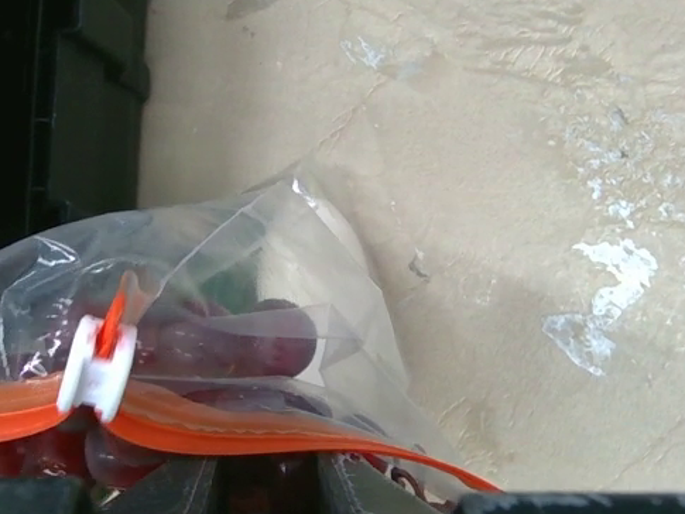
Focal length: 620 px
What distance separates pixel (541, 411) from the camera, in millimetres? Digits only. 285
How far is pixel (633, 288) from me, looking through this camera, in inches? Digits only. 11.0
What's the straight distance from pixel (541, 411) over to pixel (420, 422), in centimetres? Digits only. 5.4
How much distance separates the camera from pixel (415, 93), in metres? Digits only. 0.312
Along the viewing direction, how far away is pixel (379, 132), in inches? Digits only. 12.4
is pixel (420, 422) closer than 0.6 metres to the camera Yes.
